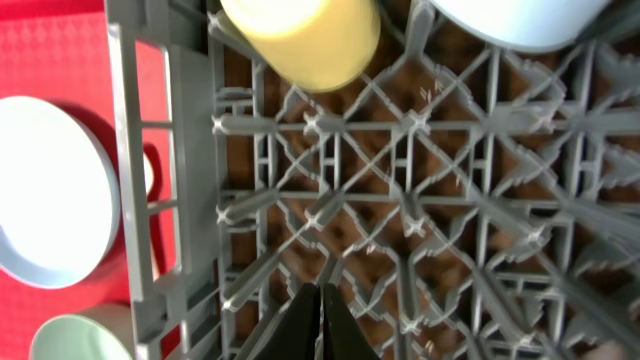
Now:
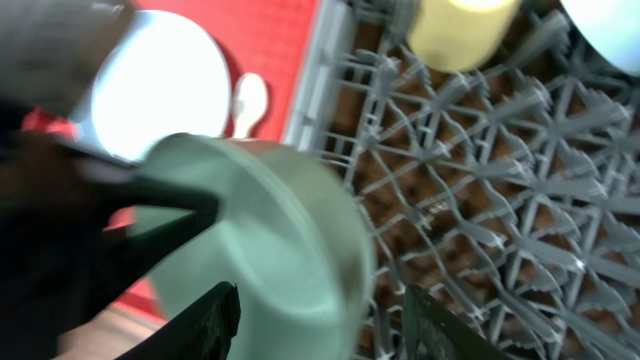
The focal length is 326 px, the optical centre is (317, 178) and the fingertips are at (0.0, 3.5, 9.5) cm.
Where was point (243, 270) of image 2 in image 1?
out of view
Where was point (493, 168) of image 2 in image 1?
[423, 192]
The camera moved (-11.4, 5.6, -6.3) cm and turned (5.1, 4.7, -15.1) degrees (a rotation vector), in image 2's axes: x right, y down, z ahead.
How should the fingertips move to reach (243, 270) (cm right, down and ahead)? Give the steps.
Match in image 1: out of view, so can't triangulate
Estimated depth ≈ 18.5 cm
Right of the camera = (x − centre x) × depth / focal length = (243 − 317) × 18.5 / 326 = -4.2 cm
Down from the camera = (y − centre y) × depth / focal length = (270 − 178) × 18.5 / 326 = 5.2 cm
From the fingertips = (right, down, depth) − fingertips = (-4.2, 5.2, 18.5) − (0.0, 3.5, 9.5) = (-4.2, 1.7, 9.0) cm
Between the fingers? no
